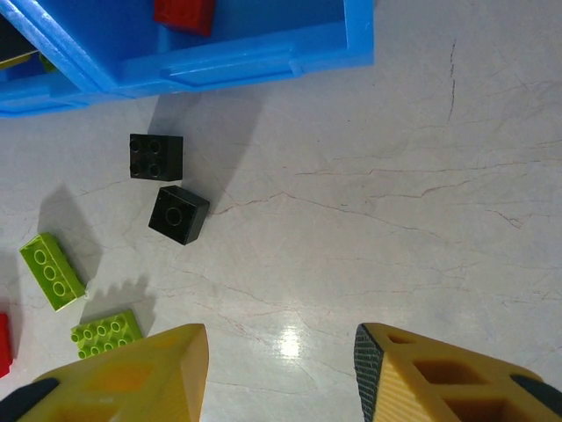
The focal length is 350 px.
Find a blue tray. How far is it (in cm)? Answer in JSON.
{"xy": [110, 52], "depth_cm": 18.9}
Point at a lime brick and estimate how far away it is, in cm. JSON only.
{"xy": [54, 272], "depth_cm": 30.3}
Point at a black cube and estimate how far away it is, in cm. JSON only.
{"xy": [180, 211], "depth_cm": 24.0}
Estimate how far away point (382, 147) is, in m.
0.217
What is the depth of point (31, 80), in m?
0.215
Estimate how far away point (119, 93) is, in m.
0.217
